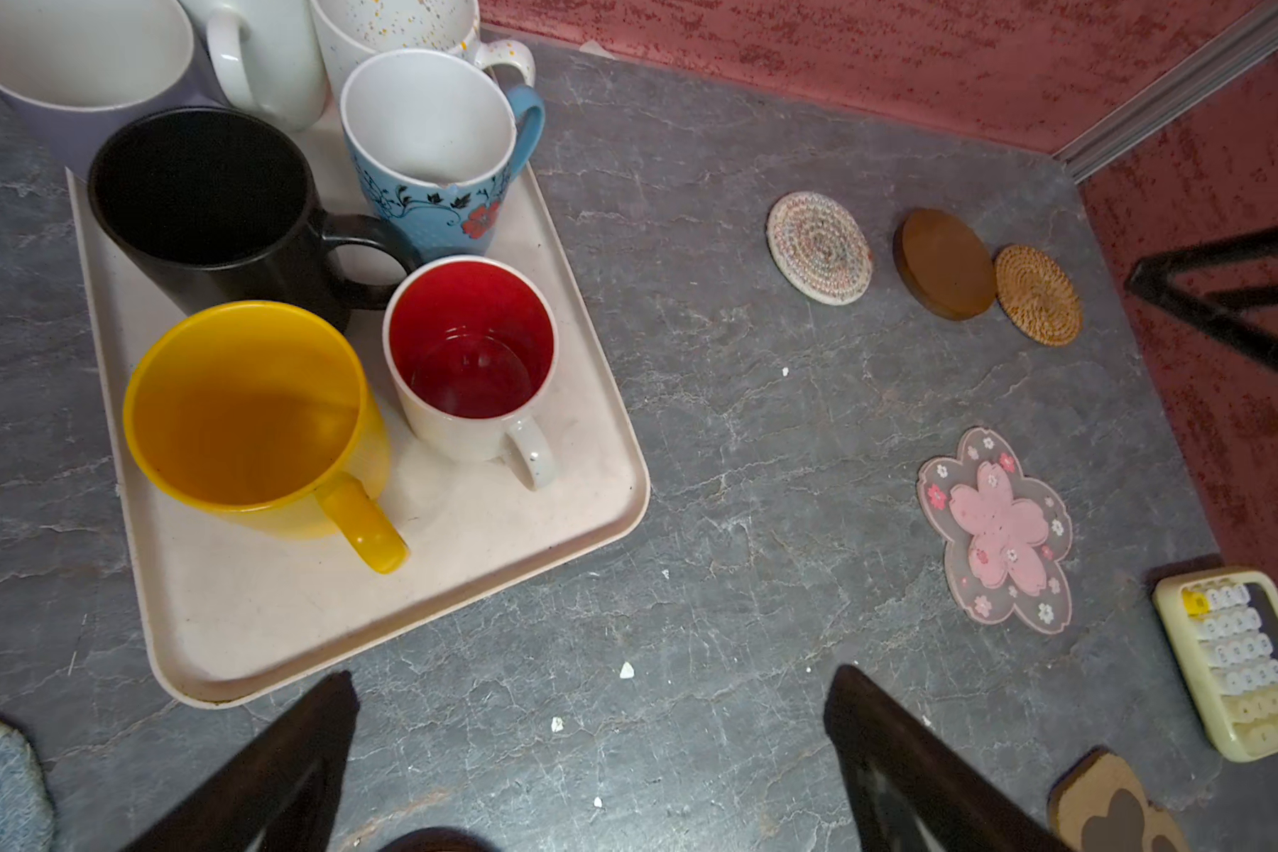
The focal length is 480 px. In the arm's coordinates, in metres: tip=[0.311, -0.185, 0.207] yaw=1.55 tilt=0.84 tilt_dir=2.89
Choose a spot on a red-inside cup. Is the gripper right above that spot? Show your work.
Red-inside cup: pixel (471, 326)
Where the gripper would land: (500, 639)
Error right in the image ≈ -0.031 m
Error up in the image ≈ 0.169 m
Image right, in the arm's axes = (cos(yaw), sin(yaw)) = (cos(1.55), sin(1.55)) = (0.021, 1.000)
Image up, in the arm's axes = (-sin(yaw), cos(yaw)) = (-1.000, 0.021)
Move = error right × image right + error up × image up = -0.031 × (0.021, 1.000) + 0.169 × (-1.000, 0.021) = (-0.170, -0.027) m
Target = tip + move = (0.311, -0.185) + (-0.170, -0.027) = (0.141, -0.212) m
Length of the move = √((-0.170)² + (-0.027)²) = 0.172 m
Lined up (within 0.02 m)? 0.172 ≥ 0.02, so no
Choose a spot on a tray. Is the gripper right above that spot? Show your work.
Tray: pixel (258, 608)
Where the gripper would land: (500, 639)
Error right in the image ≈ -0.124 m
Error up in the image ≈ 0.016 m
Image right, in the arm's axes = (cos(yaw), sin(yaw)) = (cos(1.55), sin(1.55)) = (0.021, 1.000)
Image up, in the arm's axes = (-sin(yaw), cos(yaw)) = (-1.000, 0.021)
Move = error right × image right + error up × image up = -0.124 × (0.021, 1.000) + 0.016 × (-1.000, 0.021) = (-0.019, -0.124) m
Target = tip + move = (0.311, -0.185) + (-0.019, -0.124) = (0.292, -0.309) m
Length of the move = √((-0.019)² + (-0.124)²) = 0.125 m
Lined up (within 0.02 m)? 0.125 ≥ 0.02, so no
